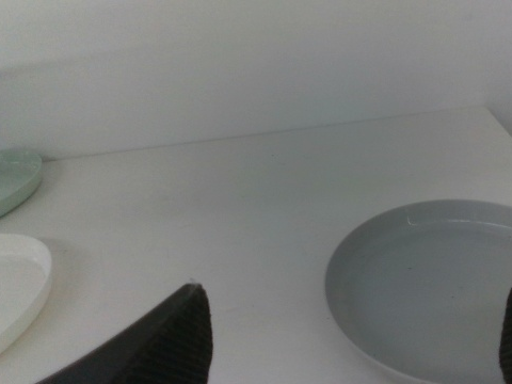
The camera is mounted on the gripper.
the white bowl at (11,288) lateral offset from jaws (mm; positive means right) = -273
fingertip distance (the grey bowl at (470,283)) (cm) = 26.0
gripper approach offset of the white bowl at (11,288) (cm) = 24.8
